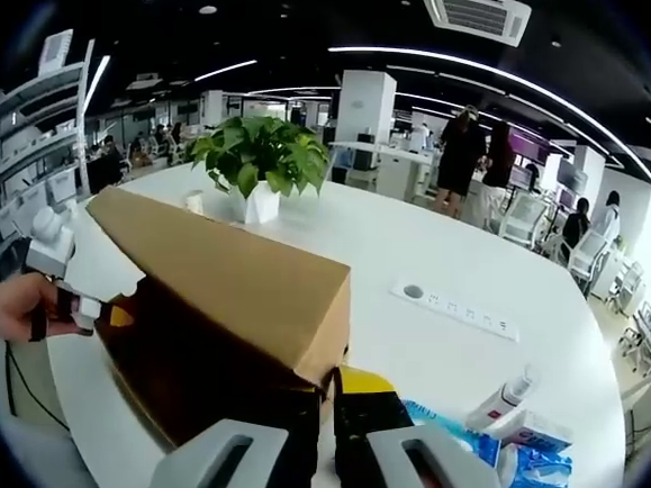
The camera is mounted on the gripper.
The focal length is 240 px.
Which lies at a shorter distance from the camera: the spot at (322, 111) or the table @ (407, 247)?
the table @ (407, 247)

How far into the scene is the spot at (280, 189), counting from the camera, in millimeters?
561 millimeters

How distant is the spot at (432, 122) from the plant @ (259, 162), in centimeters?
634.3 centimeters

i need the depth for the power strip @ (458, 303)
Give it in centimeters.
42.5 centimeters

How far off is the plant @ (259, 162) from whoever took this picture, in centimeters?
52.4 centimeters

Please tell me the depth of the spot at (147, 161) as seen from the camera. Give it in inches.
159.2 inches

